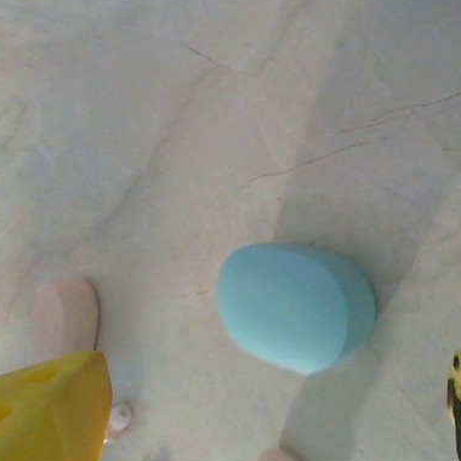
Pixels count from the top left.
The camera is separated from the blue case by 15.8 centimeters.
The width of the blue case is 5.9 centimeters.
